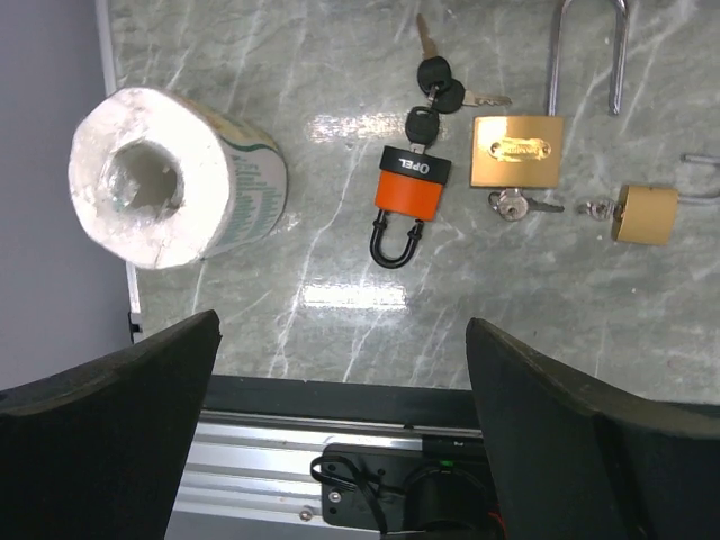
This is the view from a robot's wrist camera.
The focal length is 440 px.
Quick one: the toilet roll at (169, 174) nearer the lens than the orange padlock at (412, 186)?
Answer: Yes
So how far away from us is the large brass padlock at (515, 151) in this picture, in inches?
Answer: 11.3
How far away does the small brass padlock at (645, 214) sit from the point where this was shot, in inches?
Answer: 11.1
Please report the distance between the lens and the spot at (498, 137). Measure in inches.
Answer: 11.3
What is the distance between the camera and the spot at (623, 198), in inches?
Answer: 11.3
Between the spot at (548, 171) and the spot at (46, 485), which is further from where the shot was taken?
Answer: spot at (548, 171)
